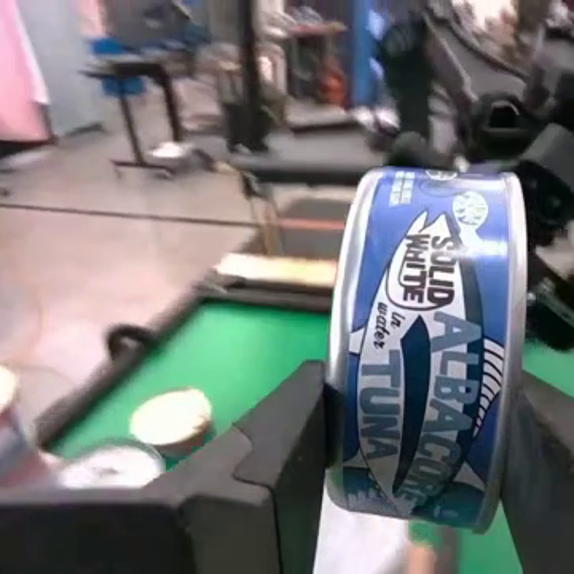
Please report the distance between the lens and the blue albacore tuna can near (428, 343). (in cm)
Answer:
8.8 cm
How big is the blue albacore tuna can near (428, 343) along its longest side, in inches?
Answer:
2.6 in
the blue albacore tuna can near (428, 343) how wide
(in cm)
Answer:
3.3 cm
